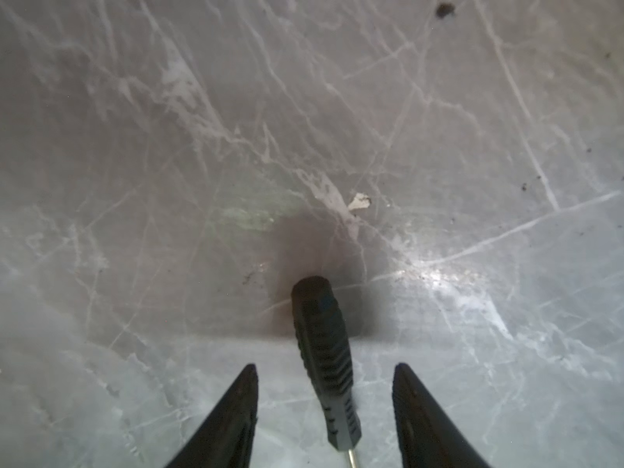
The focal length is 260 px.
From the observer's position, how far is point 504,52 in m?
0.08

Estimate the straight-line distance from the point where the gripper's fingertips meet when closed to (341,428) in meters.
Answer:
0.03

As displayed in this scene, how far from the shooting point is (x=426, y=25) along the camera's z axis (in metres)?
0.08

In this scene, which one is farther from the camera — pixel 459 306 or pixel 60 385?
pixel 60 385

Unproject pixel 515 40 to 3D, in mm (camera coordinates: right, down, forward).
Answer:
(63, -56, 76)

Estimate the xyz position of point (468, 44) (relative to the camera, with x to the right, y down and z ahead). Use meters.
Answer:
(0.049, -0.055, 0.077)

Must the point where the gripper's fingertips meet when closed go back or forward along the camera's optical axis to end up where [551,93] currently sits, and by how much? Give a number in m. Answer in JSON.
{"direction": "back", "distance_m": 0.017}

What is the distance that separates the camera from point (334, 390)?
0.325ft

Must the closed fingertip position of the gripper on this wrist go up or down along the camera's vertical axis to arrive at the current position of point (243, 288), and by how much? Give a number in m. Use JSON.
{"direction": "up", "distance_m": 0.028}

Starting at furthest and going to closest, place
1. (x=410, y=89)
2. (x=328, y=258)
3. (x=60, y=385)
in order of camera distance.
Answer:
(x=60, y=385), (x=328, y=258), (x=410, y=89)

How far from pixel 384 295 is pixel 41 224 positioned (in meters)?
0.14

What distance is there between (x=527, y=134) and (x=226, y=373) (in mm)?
149

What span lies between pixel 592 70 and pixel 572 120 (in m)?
0.01

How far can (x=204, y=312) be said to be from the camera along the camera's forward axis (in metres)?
0.11

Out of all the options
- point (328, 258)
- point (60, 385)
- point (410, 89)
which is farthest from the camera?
point (60, 385)

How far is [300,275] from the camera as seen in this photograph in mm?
106

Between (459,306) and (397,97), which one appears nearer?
(397,97)

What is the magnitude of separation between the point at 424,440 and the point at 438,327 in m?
0.04

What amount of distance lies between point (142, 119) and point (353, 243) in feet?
0.28

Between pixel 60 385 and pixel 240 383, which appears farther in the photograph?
pixel 60 385

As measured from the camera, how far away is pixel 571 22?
7.3cm

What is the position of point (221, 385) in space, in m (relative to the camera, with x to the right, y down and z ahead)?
(-0.041, 0.066, 0.126)

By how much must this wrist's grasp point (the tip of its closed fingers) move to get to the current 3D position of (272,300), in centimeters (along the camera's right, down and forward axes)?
(-2.3, -2.3, 1.5)

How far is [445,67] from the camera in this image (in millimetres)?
80

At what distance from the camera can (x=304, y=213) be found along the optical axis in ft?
0.32

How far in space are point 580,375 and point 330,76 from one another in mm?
158

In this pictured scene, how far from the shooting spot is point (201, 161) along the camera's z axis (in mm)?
96
